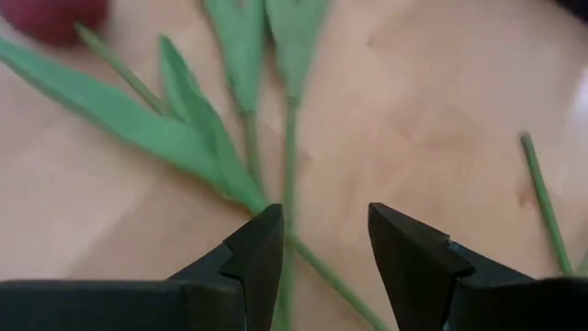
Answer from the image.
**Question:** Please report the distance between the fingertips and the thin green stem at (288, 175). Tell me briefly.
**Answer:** Something like 0.04 meters.

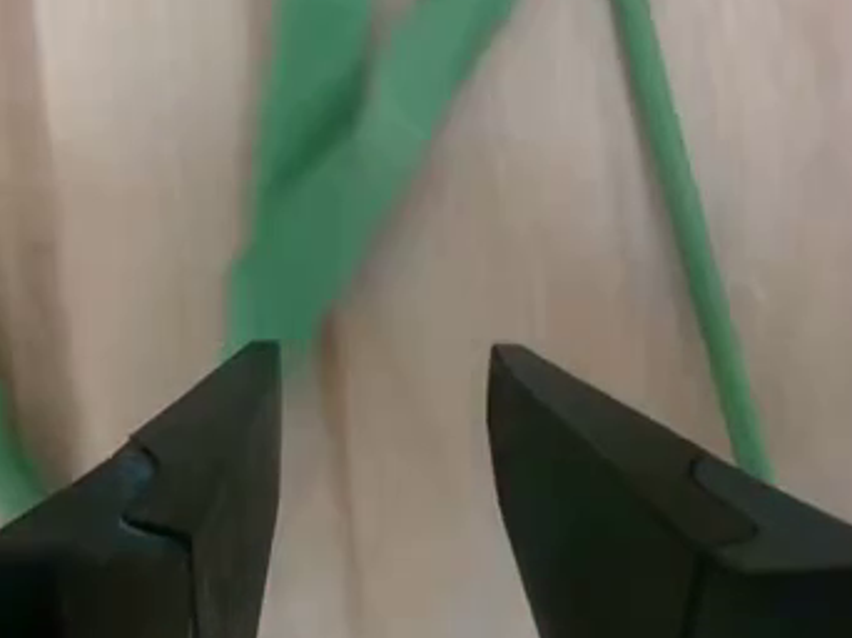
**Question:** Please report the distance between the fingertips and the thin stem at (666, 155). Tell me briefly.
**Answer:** Something like 0.05 meters.

